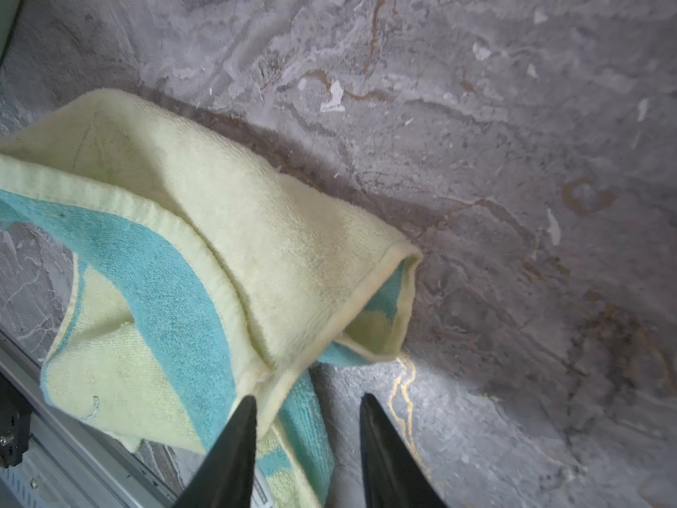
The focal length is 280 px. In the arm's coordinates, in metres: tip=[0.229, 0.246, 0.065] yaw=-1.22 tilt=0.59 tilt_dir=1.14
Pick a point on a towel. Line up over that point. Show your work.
Towel: at (238, 277)
Where the gripper would land: (349, 350)
Gap right in the image ≈ -0.042 m
Gap up in the image ≈ 0.037 m
Image right, in the arm's axes = (cos(yaw), sin(yaw)) = (cos(-1.22), sin(-1.22)) = (0.344, -0.939)
Image up, in the arm's axes = (-sin(yaw), cos(yaw)) = (0.939, 0.344)
Move = gap right * image right + gap up * image up = -0.042 * (0.344, -0.939) + 0.037 * (0.939, 0.344) = (0.020, 0.052) m
New position = tip + move = (0.229, 0.246) + (0.020, 0.052) = (0.249, 0.298) m
Distance to move = sqrt(0.020^2 + 0.052^2) = 0.056 m
Lined up already (within 0.02 m)? 0.056 >= 0.02, so no
